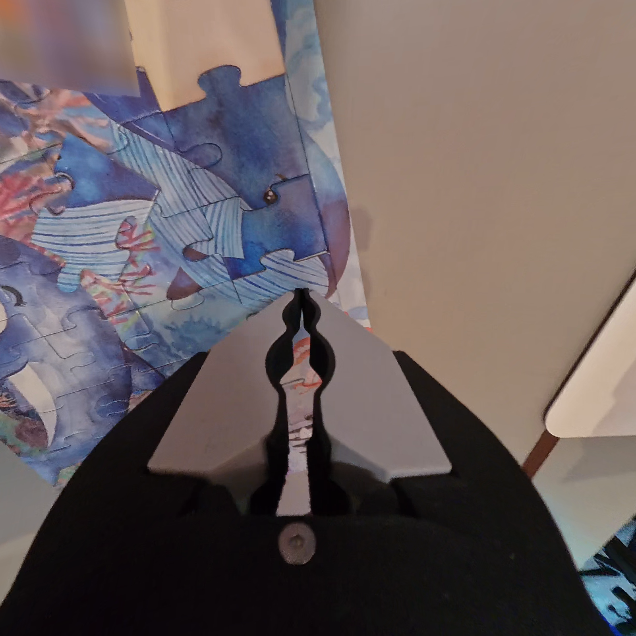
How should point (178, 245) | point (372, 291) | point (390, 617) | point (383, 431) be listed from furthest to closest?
1. point (372, 291)
2. point (178, 245)
3. point (383, 431)
4. point (390, 617)

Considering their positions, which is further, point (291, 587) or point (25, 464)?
point (25, 464)

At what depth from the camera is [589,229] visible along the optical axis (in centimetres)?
17.2

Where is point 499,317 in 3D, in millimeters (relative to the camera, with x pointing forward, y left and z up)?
(190, -103, 0)

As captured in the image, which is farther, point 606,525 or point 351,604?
point 606,525

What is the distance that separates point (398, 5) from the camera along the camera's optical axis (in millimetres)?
114

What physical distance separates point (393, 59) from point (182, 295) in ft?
0.42

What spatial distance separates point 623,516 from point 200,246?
48.6 cm

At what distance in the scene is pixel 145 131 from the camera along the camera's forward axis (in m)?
0.12

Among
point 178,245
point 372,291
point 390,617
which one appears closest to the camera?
point 390,617

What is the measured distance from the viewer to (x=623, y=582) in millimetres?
2163

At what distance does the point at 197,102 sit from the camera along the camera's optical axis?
0.12 metres

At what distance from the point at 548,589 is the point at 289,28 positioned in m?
0.16

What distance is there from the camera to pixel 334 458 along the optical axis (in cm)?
7.0

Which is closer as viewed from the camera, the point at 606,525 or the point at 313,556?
the point at 313,556

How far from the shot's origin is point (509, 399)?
227 mm

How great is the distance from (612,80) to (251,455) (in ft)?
0.65

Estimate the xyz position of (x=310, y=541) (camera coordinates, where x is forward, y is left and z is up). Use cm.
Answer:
(5.1, 0.1, -3.6)

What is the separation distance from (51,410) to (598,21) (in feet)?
0.99

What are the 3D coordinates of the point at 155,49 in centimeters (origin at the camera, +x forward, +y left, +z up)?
(10.7, 5.6, 9.1)

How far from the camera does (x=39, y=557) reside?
0.157 feet

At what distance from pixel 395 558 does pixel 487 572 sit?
0.01 meters

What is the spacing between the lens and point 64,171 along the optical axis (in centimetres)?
11.7
